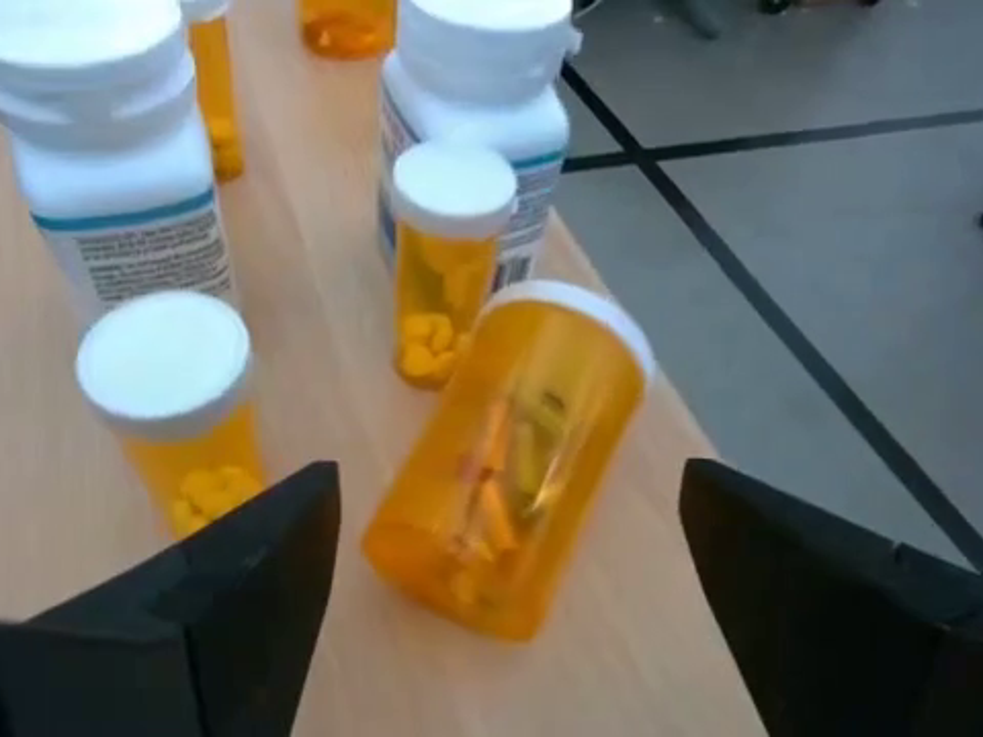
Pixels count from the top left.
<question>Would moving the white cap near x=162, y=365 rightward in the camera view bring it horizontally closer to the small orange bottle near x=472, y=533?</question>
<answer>yes</answer>
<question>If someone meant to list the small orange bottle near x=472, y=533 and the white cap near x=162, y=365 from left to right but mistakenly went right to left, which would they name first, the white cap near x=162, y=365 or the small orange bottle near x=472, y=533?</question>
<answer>the small orange bottle</answer>
